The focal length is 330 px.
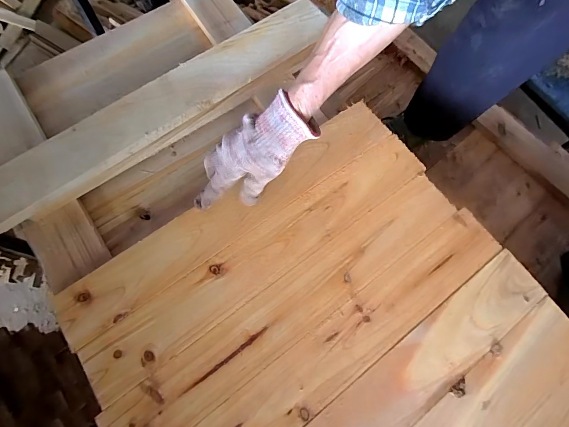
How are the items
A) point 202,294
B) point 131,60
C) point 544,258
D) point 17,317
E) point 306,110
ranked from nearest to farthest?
point 306,110 < point 202,294 < point 131,60 < point 544,258 < point 17,317

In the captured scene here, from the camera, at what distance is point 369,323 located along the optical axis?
38.9 cm

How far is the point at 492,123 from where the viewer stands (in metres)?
0.773

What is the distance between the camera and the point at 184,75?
0.479 meters

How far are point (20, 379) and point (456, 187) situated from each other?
3.888ft

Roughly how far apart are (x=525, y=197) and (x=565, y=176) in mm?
124

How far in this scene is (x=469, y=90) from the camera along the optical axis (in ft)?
1.869

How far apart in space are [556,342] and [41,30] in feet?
7.778

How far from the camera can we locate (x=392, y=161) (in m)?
0.471

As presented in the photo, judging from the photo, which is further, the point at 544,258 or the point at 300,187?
the point at 544,258

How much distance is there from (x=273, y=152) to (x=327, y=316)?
0.205m

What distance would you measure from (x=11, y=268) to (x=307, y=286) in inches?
58.83

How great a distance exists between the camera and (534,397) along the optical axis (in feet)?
1.206

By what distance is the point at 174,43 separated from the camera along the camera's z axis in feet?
1.896

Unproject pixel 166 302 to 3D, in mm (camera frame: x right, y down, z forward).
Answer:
(-142, 106, 391)

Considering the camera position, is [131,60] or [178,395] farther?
[131,60]

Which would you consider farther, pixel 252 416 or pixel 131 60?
pixel 131 60

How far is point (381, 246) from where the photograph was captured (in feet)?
1.384

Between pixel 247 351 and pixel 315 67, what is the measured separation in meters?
0.318

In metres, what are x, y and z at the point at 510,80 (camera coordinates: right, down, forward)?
(0.374, -0.220, 0.538)

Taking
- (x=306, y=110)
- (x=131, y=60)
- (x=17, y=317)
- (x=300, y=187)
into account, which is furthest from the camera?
(x=17, y=317)

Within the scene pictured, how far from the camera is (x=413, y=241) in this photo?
42.5 centimetres

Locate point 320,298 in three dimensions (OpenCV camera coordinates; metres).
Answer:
(0.044, 0.104, 0.399)
